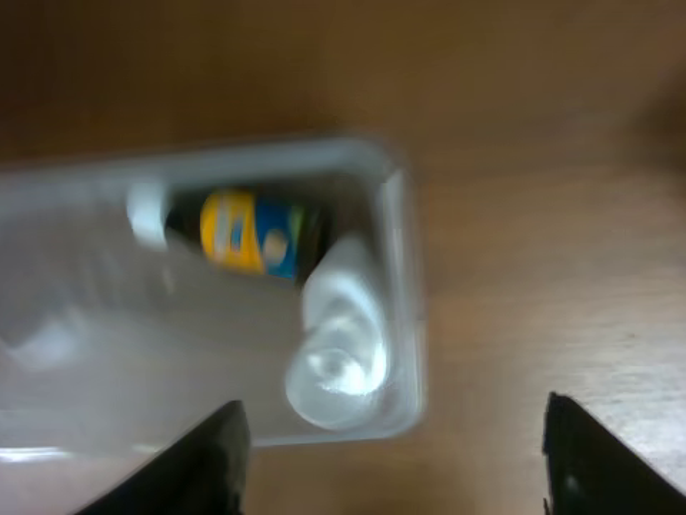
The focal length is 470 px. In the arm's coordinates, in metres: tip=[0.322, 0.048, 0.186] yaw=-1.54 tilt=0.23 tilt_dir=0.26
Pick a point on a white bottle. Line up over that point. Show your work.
White bottle: at (340, 365)
Spot straight below the gripper: (398, 247)
Gap right in the picture ≈ -0.017 m
Gap up in the picture ≈ -0.017 m
Picture right, in the arm's axes = (cos(yaw), sin(yaw)) = (cos(-1.54), sin(-1.54)) = (0.031, -1.000)
Picture up, in the arm's axes = (-sin(yaw), cos(yaw)) = (1.000, 0.031)
Move = gap right × picture right + gap up × picture up = -0.017 × (0.031, -1.000) + (-0.017) × (1.000, 0.031) = (-0.018, 0.016) m
Goal = tip + move = (0.322, 0.048) + (-0.018, 0.016) = (0.304, 0.064) m
Length of the move = √((-0.018)² + 0.016²) = 0.024 m
Lined up before moving (within 0.02 m)? 0.024 ≥ 0.02, so no
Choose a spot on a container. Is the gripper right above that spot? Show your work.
Container: at (99, 336)
Spot straight below the gripper: (398, 247)
Gap right in the picture ≈ -0.206 m
Gap up in the picture ≈ -0.066 m
Picture right, in the arm's axes = (cos(yaw), sin(yaw)) = (cos(-1.54), sin(-1.54)) = (0.031, -1.000)
Picture up, in the arm's axes = (-sin(yaw), cos(yaw)) = (1.000, 0.031)
Move = gap right × picture right + gap up × picture up = -0.206 × (0.031, -1.000) + (-0.066) × (1.000, 0.031) = (-0.072, 0.204) m
Goal = tip + move = (0.322, 0.048) + (-0.072, 0.204) = (0.250, 0.252) m
Length of the move = √((-0.072)² + 0.204²) = 0.216 m
Lined up (within 0.02 m)? 0.216 ≥ 0.02, so no
